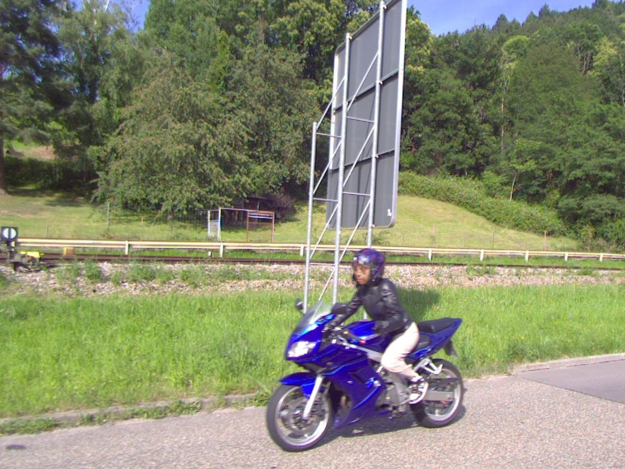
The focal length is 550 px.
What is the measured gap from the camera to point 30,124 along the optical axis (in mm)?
34281

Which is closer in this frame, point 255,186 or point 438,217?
point 255,186

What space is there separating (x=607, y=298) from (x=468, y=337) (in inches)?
418

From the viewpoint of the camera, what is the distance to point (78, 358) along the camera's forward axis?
6286mm

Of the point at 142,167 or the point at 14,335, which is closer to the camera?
the point at 14,335

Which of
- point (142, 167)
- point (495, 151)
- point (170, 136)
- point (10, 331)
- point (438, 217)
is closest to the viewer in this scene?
point (10, 331)

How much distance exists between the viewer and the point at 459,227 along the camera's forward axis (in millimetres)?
46716

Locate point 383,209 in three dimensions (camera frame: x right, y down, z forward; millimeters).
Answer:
(965, -326, 7522)

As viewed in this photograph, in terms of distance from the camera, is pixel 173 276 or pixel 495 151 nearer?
pixel 173 276

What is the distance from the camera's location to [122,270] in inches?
491

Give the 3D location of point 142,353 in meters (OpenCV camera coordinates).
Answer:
(-1.97, 1.33, 6.45)

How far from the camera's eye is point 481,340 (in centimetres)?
507

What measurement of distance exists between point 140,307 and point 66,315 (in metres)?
1.26

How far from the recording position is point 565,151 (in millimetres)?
50465

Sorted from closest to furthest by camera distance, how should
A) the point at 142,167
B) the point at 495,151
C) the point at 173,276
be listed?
the point at 173,276 → the point at 142,167 → the point at 495,151

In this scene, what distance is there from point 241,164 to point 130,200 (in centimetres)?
1003

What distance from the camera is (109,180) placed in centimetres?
3634

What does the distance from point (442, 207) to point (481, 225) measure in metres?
5.41

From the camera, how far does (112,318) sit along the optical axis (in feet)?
27.2

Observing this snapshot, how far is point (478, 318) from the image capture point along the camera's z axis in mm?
5126

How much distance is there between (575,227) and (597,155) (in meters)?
6.72

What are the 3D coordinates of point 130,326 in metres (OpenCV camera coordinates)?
(-2.47, 1.21, 7.58)

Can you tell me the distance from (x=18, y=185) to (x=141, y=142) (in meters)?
14.0
